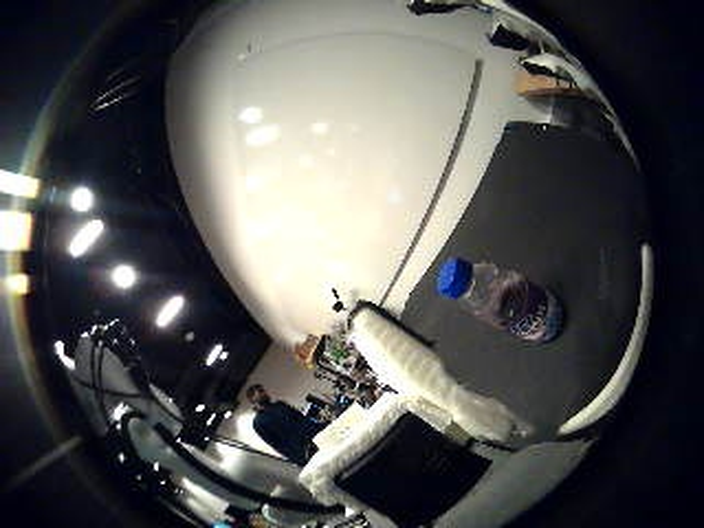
nearer of pixel 324,159 and pixel 317,317 = pixel 324,159
nearer of pixel 344,212 and pixel 482,157 = pixel 482,157
nearer of pixel 342,128 and pixel 410,260 = pixel 342,128
pixel 419,227 camera distance (inches) = 33.2
est. distance pixel 317,317 to pixel 324,159 (inches) = 76.2
spatial distance pixel 342,128 to pixel 410,260 (inches) = 31.7
